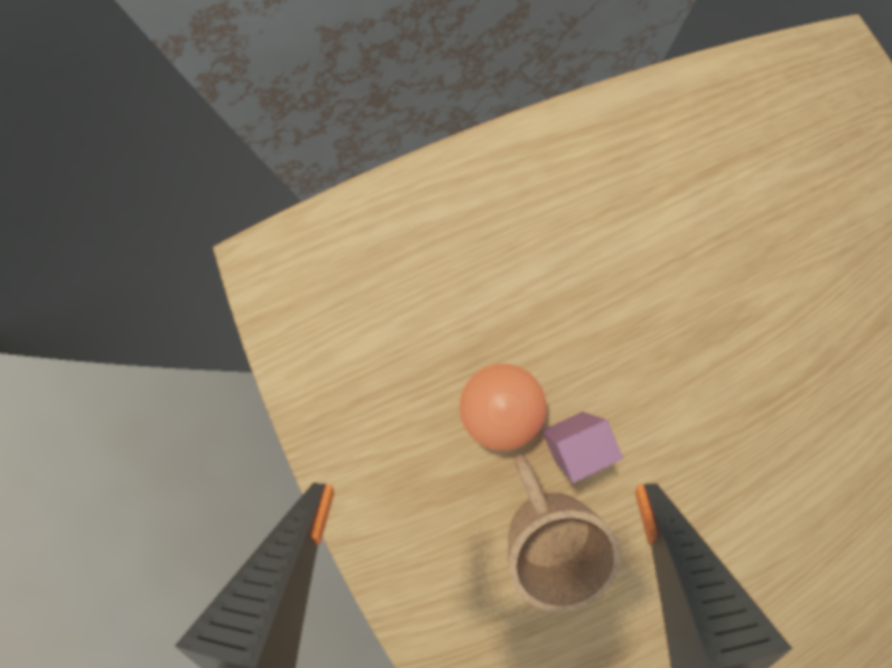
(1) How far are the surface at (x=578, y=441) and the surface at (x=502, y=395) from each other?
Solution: around 62 millimetres
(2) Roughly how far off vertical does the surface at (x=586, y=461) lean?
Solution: around 90 deg
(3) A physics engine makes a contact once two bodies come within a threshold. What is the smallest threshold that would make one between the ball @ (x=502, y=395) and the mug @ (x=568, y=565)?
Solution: around 6 millimetres
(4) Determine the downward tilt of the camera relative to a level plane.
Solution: around 84 deg
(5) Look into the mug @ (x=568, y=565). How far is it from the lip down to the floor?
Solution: around 72 millimetres
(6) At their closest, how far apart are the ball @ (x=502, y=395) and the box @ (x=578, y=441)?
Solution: around 7 millimetres
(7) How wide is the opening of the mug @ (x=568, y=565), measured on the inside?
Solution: around 70 millimetres
